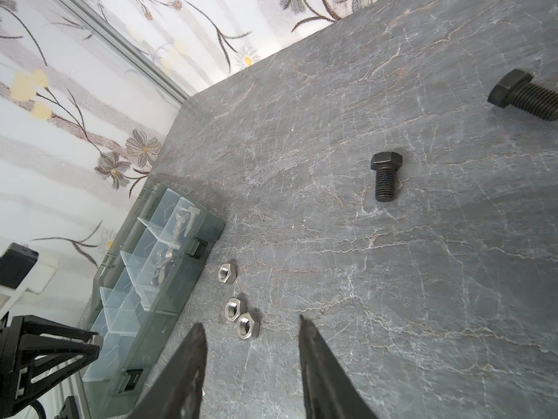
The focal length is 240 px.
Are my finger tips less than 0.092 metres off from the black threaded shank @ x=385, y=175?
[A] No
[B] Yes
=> A
